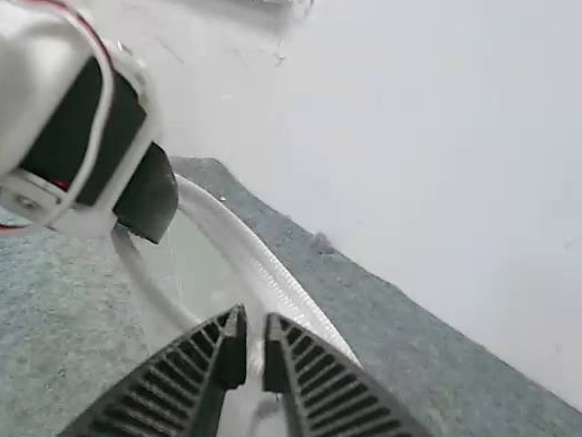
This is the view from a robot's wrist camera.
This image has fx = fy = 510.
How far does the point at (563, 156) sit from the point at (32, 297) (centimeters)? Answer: 44 centimeters
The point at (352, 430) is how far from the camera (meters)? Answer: 0.09 meters
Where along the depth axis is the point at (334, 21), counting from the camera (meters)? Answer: 0.55 meters
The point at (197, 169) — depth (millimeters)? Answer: 693 millimeters
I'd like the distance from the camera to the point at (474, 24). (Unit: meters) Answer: 0.45 meters
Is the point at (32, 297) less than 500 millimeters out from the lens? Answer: Yes
